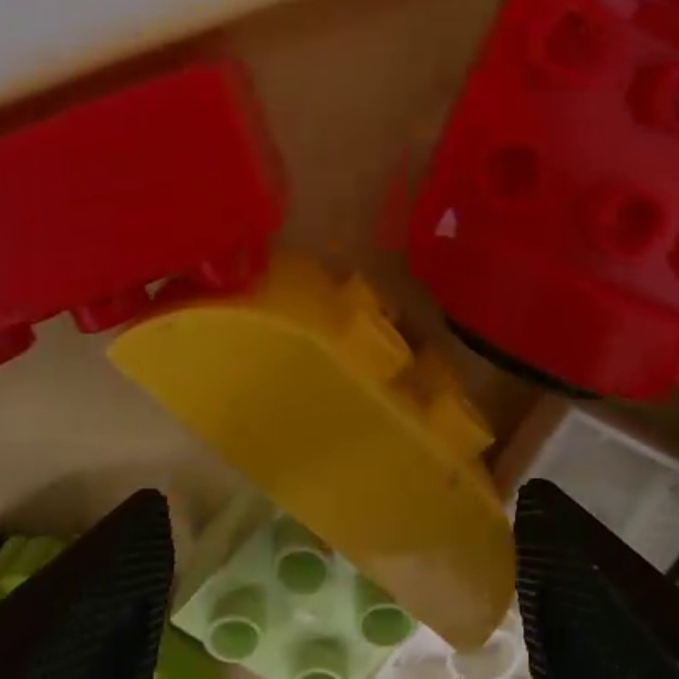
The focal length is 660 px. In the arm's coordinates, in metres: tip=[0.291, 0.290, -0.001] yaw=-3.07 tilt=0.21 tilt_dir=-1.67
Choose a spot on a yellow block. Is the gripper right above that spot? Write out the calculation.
Yellow block: pixel (328, 445)
Spot straight below the gripper: (345, 520)
Gap right in the picture ≈ -0.002 m
Gap up in the picture ≈ 0.018 m
Picture right, in the arm's axes = (cos(yaw), sin(yaw)) = (cos(-3.07), sin(-3.07)) = (-0.997, -0.072)
Picture up, in the arm's axes = (-sin(yaw), cos(yaw)) = (0.072, -0.997)
Move = gap right × picture right + gap up × picture up = -0.002 × (-0.997, -0.072) + 0.018 × (0.072, -0.997) = (0.003, -0.018) m
New position = tip + move = (0.291, 0.290) + (0.003, -0.018) = (0.294, 0.272) m
Length of the move = √(0.003² + (-0.018)²) = 0.018 m
Lined up (within 0.02 m)? 0.018 < 0.02, so yes
